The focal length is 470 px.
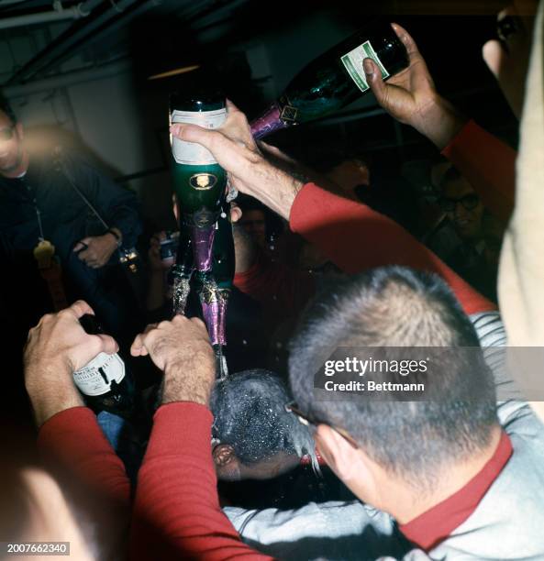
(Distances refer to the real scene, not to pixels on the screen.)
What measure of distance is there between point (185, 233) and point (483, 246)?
6.14 feet

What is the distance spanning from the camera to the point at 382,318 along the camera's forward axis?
73 cm

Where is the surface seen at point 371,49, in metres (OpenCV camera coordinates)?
(0.25, -0.57, 1.16)

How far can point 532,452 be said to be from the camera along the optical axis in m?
0.79

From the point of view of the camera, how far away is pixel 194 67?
12.4 ft

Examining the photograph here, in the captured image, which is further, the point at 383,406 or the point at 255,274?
the point at 255,274

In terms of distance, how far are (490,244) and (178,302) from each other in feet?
5.89

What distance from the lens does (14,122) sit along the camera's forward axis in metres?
2.20

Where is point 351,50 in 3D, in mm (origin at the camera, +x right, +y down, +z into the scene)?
(203, -584, 1191)

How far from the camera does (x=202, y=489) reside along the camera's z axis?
85cm

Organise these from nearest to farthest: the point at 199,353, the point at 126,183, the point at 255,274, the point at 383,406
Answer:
1. the point at 383,406
2. the point at 199,353
3. the point at 255,274
4. the point at 126,183

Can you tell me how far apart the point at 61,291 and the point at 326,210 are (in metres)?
1.68

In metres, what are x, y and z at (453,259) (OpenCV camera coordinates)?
(0.98, -0.11, 2.53)

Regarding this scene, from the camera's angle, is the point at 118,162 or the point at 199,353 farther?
the point at 118,162

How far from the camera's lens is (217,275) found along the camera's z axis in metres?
1.26

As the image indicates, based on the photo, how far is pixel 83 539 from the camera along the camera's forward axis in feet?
2.90

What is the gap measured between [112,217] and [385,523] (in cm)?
200

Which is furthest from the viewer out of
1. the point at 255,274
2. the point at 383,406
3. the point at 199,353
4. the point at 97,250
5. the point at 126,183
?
the point at 126,183

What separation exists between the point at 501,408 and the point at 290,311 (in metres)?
1.13

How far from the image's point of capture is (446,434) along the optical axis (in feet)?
2.33

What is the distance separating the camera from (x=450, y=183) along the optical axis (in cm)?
265

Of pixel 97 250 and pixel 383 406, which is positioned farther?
pixel 97 250

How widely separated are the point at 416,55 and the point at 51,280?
1.88m
